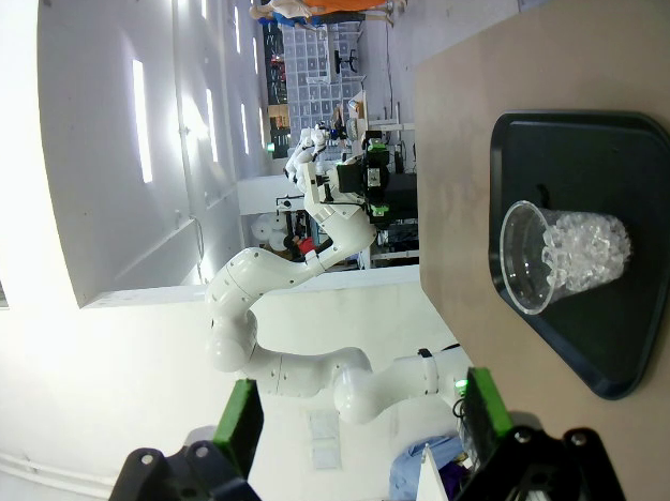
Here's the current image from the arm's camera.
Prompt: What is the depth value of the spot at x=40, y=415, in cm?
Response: 142.4 centimeters.

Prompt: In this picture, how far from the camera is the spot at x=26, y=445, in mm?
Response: 1450 millimeters.

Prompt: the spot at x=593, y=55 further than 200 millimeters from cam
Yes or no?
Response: Yes.

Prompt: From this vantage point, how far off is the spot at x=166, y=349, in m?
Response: 1.399 meters.

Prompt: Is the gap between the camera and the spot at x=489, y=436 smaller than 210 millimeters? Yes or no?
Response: Yes.

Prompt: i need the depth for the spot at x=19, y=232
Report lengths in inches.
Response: 53.6 inches.

